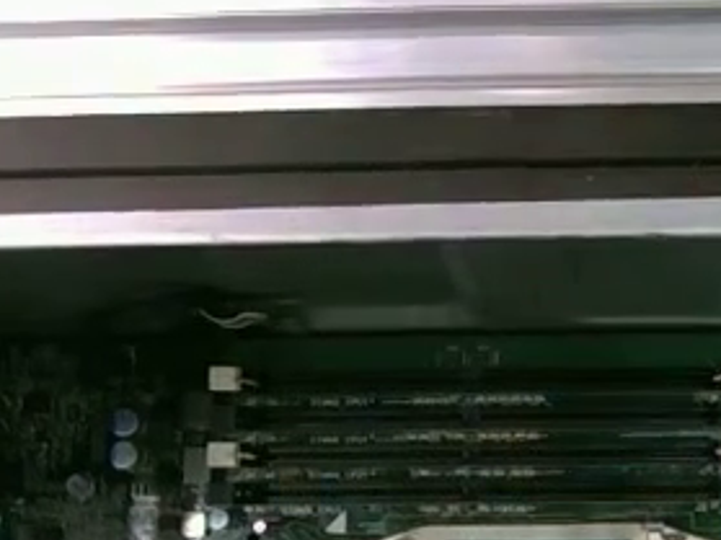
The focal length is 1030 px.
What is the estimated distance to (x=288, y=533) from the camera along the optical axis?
0.28 metres

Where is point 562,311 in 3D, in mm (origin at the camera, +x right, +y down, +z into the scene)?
(53, 11, 268)

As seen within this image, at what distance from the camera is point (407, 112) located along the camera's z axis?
146mm

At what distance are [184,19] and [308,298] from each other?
0.12 m

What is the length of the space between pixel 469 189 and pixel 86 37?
0.767 feet

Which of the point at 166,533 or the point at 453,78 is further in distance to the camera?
the point at 453,78

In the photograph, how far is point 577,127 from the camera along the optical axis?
0.460 ft

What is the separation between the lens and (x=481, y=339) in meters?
0.29

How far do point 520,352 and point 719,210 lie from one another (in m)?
0.15

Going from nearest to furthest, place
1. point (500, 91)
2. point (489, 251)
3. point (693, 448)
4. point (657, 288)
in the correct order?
point (489, 251), point (657, 288), point (693, 448), point (500, 91)

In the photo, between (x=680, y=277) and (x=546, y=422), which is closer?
(x=680, y=277)

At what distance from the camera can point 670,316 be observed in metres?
0.27

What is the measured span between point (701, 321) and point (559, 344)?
1.57 inches

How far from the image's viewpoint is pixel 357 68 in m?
0.33

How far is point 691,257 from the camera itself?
0.667 ft

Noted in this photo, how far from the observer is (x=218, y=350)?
29.9 centimetres

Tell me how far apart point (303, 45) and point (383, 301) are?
0.10 metres

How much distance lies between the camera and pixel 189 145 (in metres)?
0.15

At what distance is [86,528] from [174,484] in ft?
0.09

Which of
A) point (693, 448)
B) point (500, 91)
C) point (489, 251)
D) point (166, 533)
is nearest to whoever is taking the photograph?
point (489, 251)

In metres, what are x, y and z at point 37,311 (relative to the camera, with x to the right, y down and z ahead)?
(-0.081, 0.011, 0.276)

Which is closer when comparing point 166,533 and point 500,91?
point 166,533

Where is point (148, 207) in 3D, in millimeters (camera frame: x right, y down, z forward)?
(-29, -8, 150)
